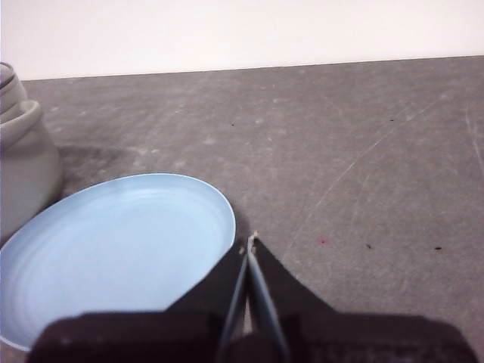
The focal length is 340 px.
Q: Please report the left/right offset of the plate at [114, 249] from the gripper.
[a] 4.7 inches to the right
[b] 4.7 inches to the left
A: b
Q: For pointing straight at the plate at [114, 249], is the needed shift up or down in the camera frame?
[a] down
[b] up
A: a
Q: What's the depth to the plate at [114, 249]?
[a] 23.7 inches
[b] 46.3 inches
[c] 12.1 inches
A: c
